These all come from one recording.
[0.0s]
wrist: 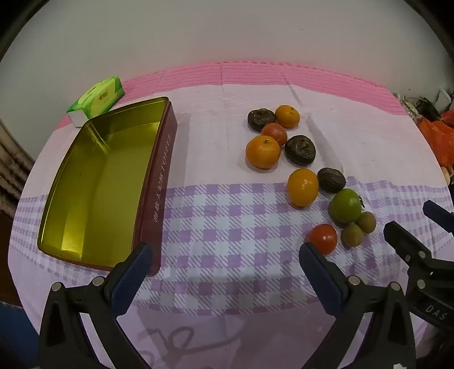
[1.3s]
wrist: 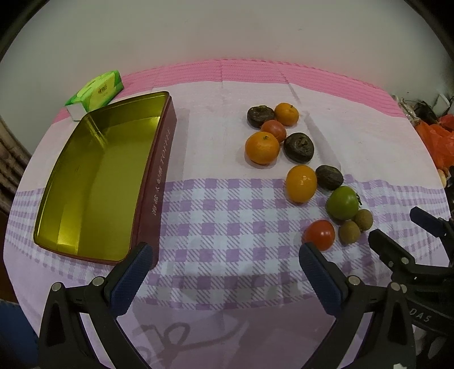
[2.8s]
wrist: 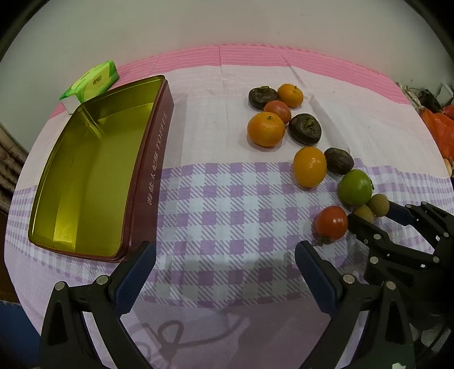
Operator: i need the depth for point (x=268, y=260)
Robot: 0.138 metres
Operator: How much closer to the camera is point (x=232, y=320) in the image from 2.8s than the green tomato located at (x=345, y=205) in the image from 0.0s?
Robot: 0.031 metres
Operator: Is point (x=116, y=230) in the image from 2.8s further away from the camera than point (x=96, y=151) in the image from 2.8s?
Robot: no
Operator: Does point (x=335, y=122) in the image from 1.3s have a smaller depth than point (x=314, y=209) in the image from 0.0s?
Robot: no
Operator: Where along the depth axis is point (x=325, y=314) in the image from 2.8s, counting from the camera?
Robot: 0.112 metres
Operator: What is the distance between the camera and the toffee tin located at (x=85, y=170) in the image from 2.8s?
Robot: 0.188 metres
